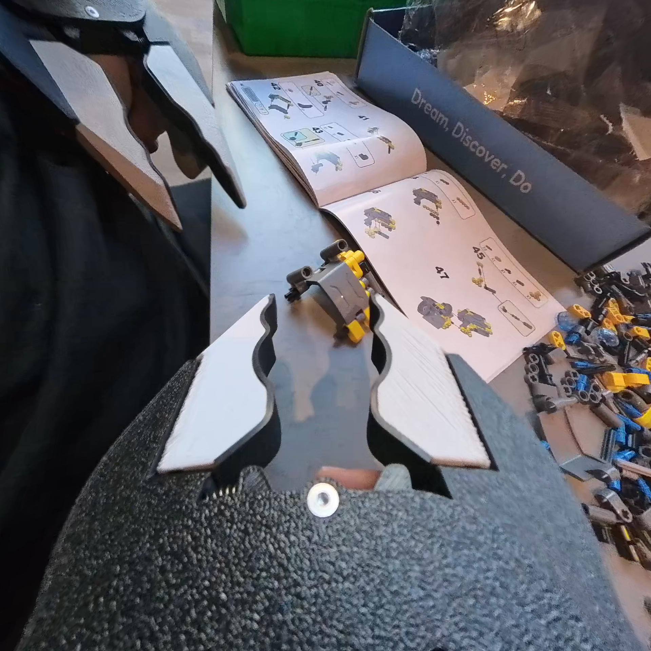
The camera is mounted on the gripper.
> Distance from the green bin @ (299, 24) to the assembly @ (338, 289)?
343 mm
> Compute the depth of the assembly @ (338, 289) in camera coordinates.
169 mm
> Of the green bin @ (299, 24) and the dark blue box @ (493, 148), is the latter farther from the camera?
No
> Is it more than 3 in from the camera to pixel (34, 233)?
Yes
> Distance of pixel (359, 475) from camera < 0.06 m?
No
